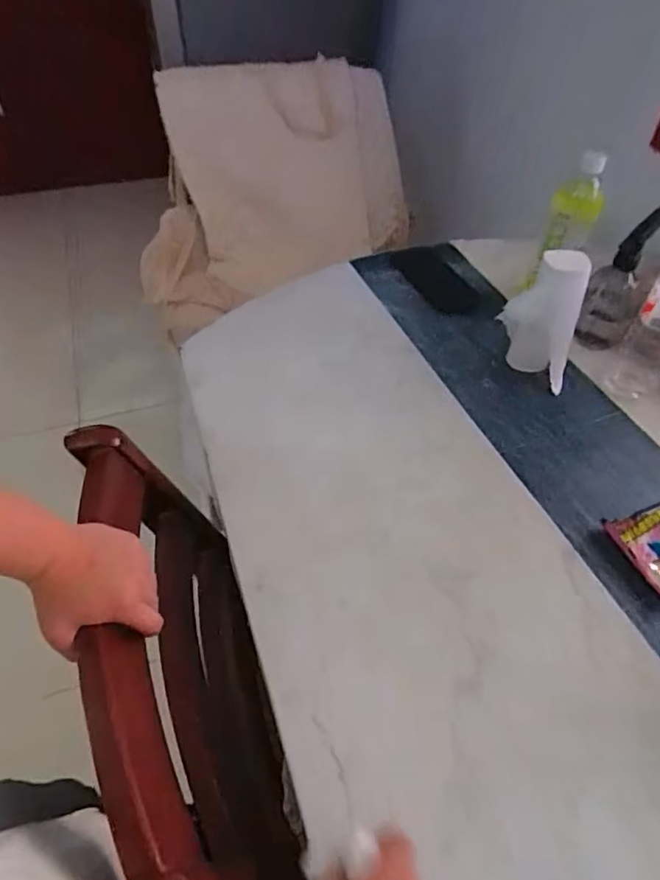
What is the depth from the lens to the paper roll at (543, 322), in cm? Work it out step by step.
Edge pixels: (585, 253), (550, 390)
Actual size across the line of sight ~ 18.2 cm
Apparent size = sqrt((585 - 550)**2 + (390 - 253)**2) = 141 px
Focal length ~ 550 px
Distance from the camera = focal length * actual size / apparent size = 550 * 18.2 / 141 = 71.0 cm
